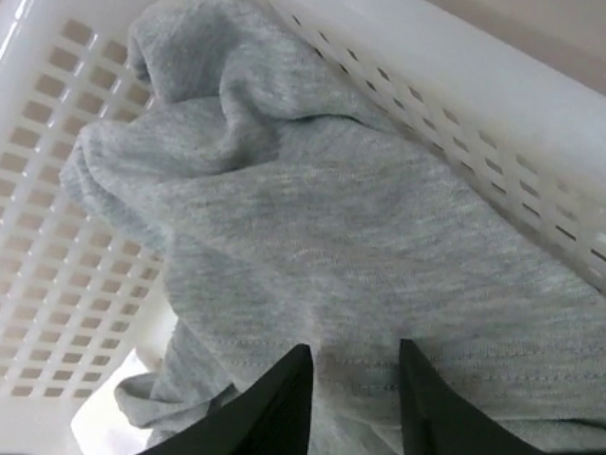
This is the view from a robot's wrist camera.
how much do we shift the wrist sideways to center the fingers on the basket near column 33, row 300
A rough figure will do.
left by 13cm
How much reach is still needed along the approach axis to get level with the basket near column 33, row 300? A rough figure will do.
~6cm
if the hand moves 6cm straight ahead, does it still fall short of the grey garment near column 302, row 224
nope
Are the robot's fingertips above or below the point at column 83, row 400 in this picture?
above
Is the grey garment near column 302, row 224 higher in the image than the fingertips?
yep
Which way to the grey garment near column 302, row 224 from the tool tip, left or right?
left
